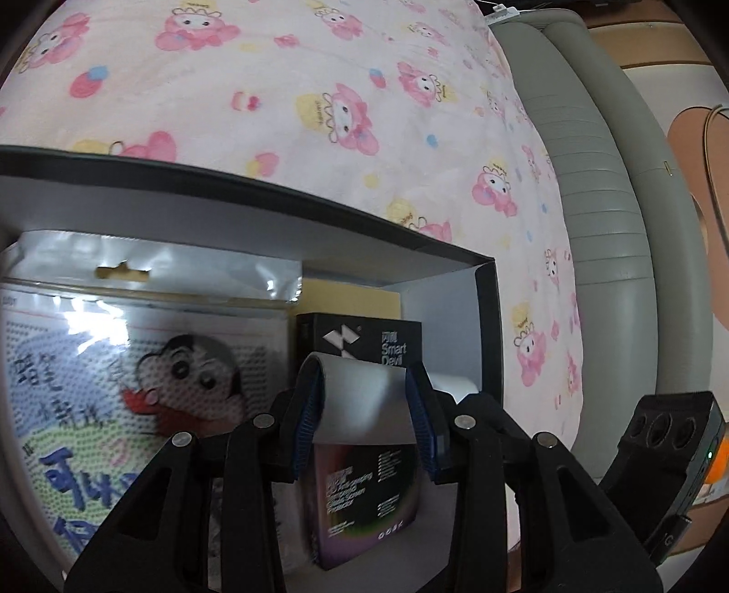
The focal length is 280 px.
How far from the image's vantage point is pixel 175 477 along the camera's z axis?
0.155 feet

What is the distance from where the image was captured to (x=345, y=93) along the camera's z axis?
0.749 feet

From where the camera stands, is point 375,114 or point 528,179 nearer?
point 375,114

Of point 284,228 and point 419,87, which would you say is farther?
point 419,87

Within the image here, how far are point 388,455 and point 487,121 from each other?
46.9cm

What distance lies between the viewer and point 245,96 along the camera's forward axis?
0.162 meters

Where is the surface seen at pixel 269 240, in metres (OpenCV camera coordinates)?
(-0.041, -0.025, 0.117)

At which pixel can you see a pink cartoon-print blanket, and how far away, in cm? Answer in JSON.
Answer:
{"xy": [318, 90], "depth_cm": 20.7}

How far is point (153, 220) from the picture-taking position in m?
0.080

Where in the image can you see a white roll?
[364, 401]

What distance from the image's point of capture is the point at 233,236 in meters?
0.108

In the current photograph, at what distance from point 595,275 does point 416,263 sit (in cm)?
56.0

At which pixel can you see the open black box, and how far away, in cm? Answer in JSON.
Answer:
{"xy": [489, 329], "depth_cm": 17.8}

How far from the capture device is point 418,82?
0.295 m

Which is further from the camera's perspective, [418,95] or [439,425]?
[418,95]

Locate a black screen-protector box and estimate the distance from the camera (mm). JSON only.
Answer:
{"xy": [364, 501], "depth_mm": 157}

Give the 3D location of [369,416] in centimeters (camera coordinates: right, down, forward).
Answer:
(0.3, 5.2, 11.5)

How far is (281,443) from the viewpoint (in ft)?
0.226

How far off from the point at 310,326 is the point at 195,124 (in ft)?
0.523

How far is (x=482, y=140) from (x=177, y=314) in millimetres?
419

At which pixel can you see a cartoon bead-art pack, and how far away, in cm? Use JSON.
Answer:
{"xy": [136, 388], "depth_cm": 8.5}

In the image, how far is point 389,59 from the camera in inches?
10.93
